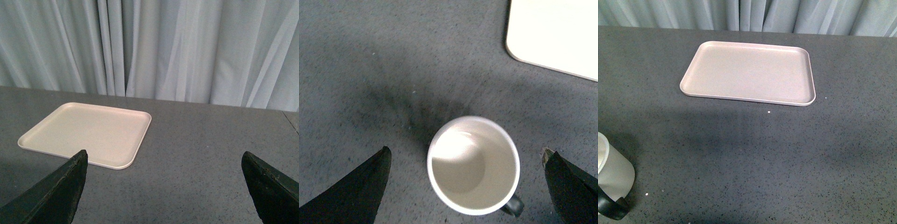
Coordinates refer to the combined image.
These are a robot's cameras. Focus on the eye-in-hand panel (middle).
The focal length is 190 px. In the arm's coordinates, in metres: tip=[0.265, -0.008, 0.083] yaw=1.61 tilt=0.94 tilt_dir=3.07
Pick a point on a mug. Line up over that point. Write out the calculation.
Mug: pixel (473, 166)
Where the gripper would land: (435, 177)
Offset right in the picture ~ 0.051 m
Offset up in the picture ~ 0.015 m
Picture right, in the arm's axes = (cos(yaw), sin(yaw)) = (cos(1.61), sin(1.61)) = (-0.039, 0.999)
Picture up, in the arm's axes = (-sin(yaw), cos(yaw)) = (-0.999, -0.039)
Move = offset right * picture right + offset up * picture up = 0.051 * (-0.039, 0.999) + 0.015 * (-0.999, -0.039) = (-0.017, 0.050) m
New position = tip + move = (0.265, -0.008) + (-0.017, 0.050) = (0.248, 0.042) m
Length of the move = sqrt((-0.017)**2 + 0.050**2) = 0.053 m
Already lined up (within 0.02 m)? 0.053 >= 0.02, so no
